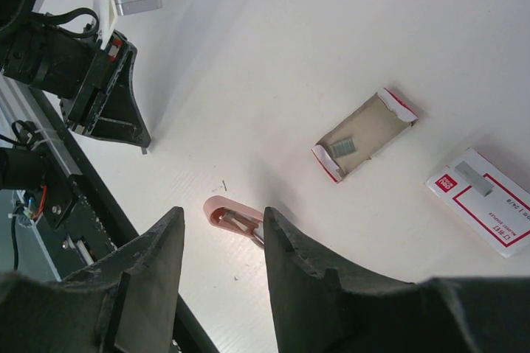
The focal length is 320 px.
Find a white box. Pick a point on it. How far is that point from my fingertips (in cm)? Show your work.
Where the fingertips would meet: pixel (223, 213), depth ≈ 14.9 cm
White box: pixel (490, 202), depth ≈ 20.8 cm
Ahead = object depth − fingertip depth = 20.8 − 14.9 = 5.9 cm
Right of the fingertips ≈ 17.7 cm
Down from the fingertips ≈ 0.0 cm
Straight-line distance = √(ahead² + right² + down²) = √(5.9² + 17.7² + 0.0²) = 18.7 cm
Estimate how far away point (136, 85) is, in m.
0.417
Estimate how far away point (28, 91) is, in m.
0.580
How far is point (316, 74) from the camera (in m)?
0.292
